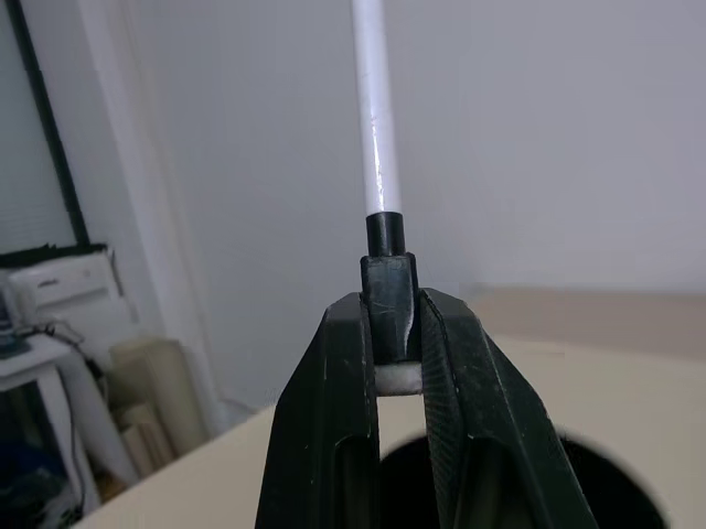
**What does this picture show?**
A black two-fingered gripper holds the black end of a thin white rod upright, above a pale table and in front of a plain light wall.

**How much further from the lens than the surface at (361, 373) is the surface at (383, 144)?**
The range offset of the surface at (383, 144) beyond the surface at (361, 373) is 1.3 inches.

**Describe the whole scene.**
In the foreground, a black gripper pinches the black base of a white rod that points up out of view, with a round black shape below it on a pale tabletop. Behind it is a plain, light-coloured wall. On the left, out of focus, are a dark-framed window or panel, a white stand or table with cables, and some beige objects near the wall.

